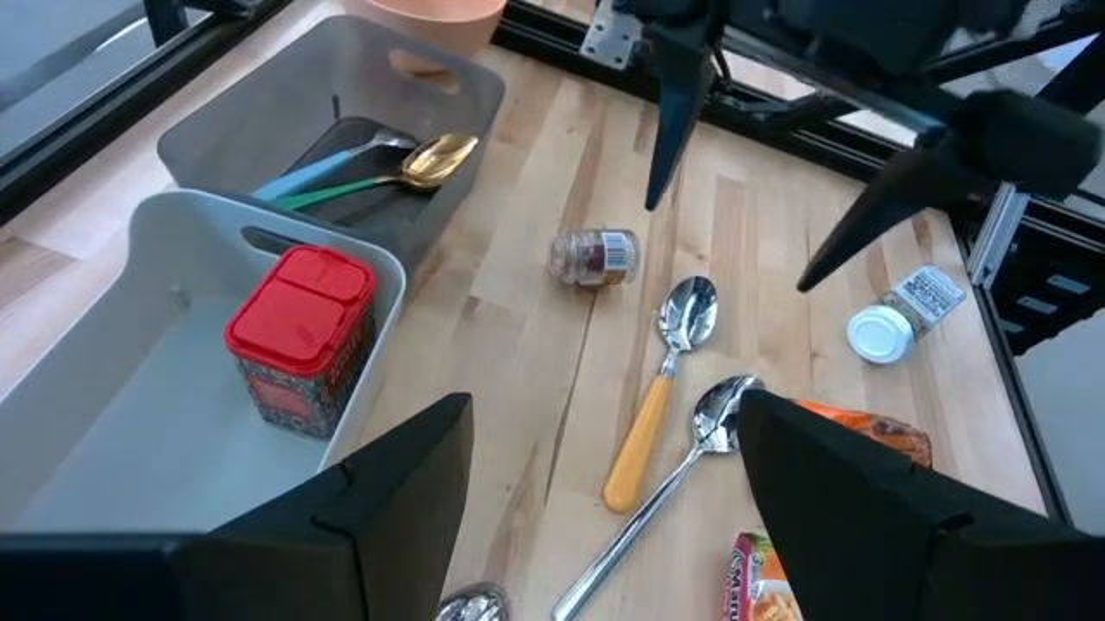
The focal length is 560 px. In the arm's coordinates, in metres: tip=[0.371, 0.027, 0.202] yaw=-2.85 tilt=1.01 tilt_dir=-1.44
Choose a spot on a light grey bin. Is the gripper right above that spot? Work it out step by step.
Light grey bin: at (144, 449)
Going straight down, the gripper lands at: (475, 604)
Gap right in the image ≈ -0.173 m
Gap up in the image ≈ 0.063 m
Image right, in the arm's axes = (cos(yaw), sin(yaw)) = (cos(-2.85), sin(-2.85)) = (-0.958, -0.287)
Image up, in the arm's axes = (-sin(yaw), cos(yaw)) = (0.287, -0.958)
Move = gap right × image right + gap up × image up = -0.173 × (-0.958, -0.287) + 0.063 × (0.287, -0.958) = (0.184, -0.011) m
Goal = tip + move = (0.371, 0.027) + (0.184, -0.011) = (0.555, 0.016) m
Length of the move = √(0.184² + (-0.011)²) = 0.184 m
Lined up (within 0.02 m)? 0.184 ≥ 0.02, so no
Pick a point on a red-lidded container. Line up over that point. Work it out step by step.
Red-lidded container: at (301, 328)
Going straight down, the gripper lands at: (475, 604)
Gap right in the image ≈ -0.096 m
Gap up in the image ≈ 0.095 m
Image right, in the arm's axes = (cos(yaw), sin(yaw)) = (cos(-2.85), sin(-2.85)) = (-0.958, -0.287)
Image up, in the arm's axes = (-sin(yaw), cos(yaw)) = (0.287, -0.958)
Move = gap right × image right + gap up × image up = -0.096 × (-0.958, -0.287) + 0.095 × (0.287, -0.958) = (0.119, -0.063) m
Goal = tip + move = (0.371, 0.027) + (0.119, -0.063) = (0.490, -0.036) m
Length of the move = √(0.119² + (-0.063)²) = 0.135 m
Lined up before moving (within 0.02 m)? 0.135 ≥ 0.02, so no
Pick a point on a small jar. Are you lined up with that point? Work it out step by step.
Small jar: at (593, 252)
Going straight down, the gripper lands at: (475, 604)
Gap right in the image ≈ 0.060 m
Gap up in the image ≈ 0.221 m
Image right, in the arm's axes = (cos(yaw), sin(yaw)) = (cos(-2.85), sin(-2.85)) = (-0.958, -0.287)
Image up, in the arm's axes = (-sin(yaw), cos(yaw)) = (0.287, -0.958)
Move = gap right × image right + gap up × image up = 0.060 × (-0.958, -0.287) + 0.221 × (0.287, -0.958) = (0.006, -0.229) m
Goal = tip + move = (0.371, 0.027) + (0.006, -0.229) = (0.377, -0.202) m
Length of the move = √(0.006² + (-0.229)²) = 0.229 m
Lined up (within 0.02 m)? 0.229 ≥ 0.02, so no
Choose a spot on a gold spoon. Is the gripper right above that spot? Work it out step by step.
Gold spoon: at (435, 161)
Going straight down, the gripper lands at: (475, 604)
Gap right in the image ≈ -0.059 m
Gap up in the image ≈ 0.302 m
Image right, in the arm's axes = (cos(yaw), sin(yaw)) = (cos(-2.85), sin(-2.85)) = (-0.958, -0.287)
Image up, in the arm's axes = (-sin(yaw), cos(yaw)) = (0.287, -0.958)
Move = gap right × image right + gap up × image up = -0.059 × (-0.958, -0.287) + 0.302 × (0.287, -0.958) = (0.143, -0.272) m
Goal = tip + move = (0.371, 0.027) + (0.143, -0.272) = (0.514, -0.245) m
Length of the move = √(0.143² + (-0.272)²) = 0.307 m
Lined up (within 0.02 m)? 0.307 ≥ 0.02, so no
